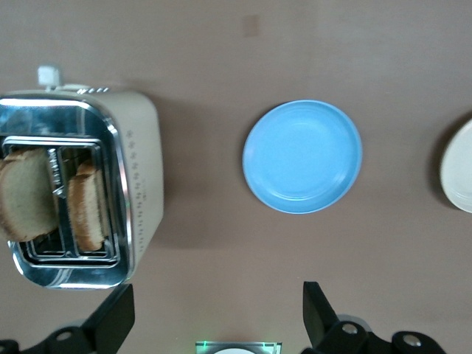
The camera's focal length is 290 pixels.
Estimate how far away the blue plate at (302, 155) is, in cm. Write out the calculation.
Actual size: about 20.3 cm
Edge pixels: (243, 157), (361, 157)
Size in the image = 361 - 243 = 118 px
Depth = focal length * actual size / size in the image = 290 * 20.3 / 118 = 49.9 cm
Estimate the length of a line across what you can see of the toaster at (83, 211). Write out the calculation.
Actual size: about 25.1 cm
Edge pixels: (78, 89), (87, 288)
Size in the image = sqrt((87 - 78)^2 + (288 - 89)^2) = 199 px
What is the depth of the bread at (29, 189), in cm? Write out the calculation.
Actual size: about 10.2 cm
Edge pixels: (29, 149), (29, 240)
Size in the image = 240 - 149 = 91 px
Depth = focal length * actual size / size in the image = 290 * 10.2 / 91 = 32.5 cm
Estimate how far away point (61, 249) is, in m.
0.359
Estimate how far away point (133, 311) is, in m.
0.151
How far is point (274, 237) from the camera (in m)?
0.558
